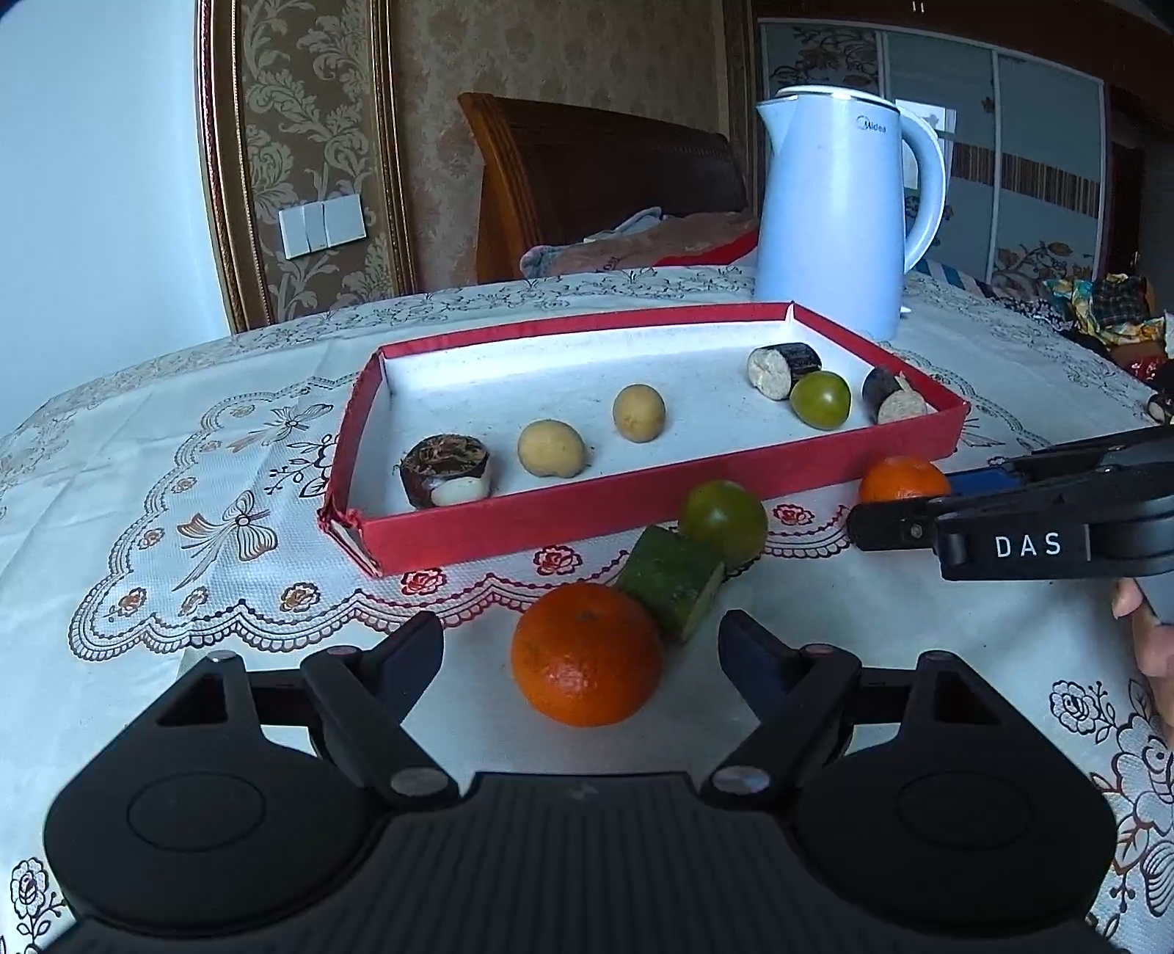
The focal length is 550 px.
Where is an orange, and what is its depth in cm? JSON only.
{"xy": [585, 654], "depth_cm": 14.0}
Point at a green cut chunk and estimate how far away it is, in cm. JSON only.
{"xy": [670, 574], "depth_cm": 16.8}
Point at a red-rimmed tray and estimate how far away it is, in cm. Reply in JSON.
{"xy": [478, 382], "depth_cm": 35.7}
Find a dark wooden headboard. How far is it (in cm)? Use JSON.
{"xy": [569, 173], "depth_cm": 126.4}
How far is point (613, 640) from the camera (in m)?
0.144
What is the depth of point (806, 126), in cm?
36.5
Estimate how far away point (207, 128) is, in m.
0.559
